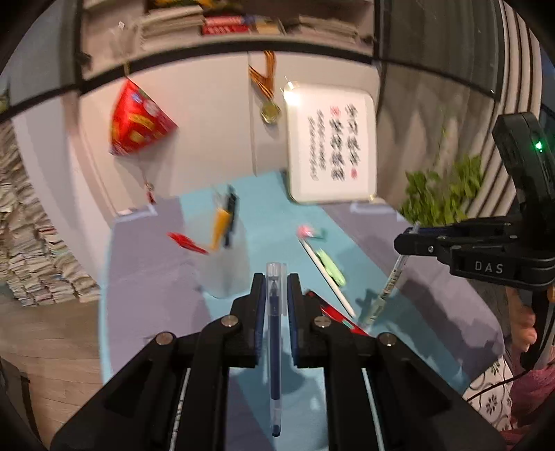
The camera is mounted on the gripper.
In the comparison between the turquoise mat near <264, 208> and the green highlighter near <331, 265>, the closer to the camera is the green highlighter.
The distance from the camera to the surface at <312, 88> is 34.7 centimeters.
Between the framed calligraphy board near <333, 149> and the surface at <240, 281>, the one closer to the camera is the surface at <240, 281>.
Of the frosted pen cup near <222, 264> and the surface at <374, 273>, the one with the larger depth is the surface at <374, 273>.
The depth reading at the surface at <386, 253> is 32.2 centimeters.
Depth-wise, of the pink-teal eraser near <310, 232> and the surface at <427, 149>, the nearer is the pink-teal eraser near <310, 232>.
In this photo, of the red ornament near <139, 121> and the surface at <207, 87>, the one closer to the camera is the red ornament near <139, 121>.
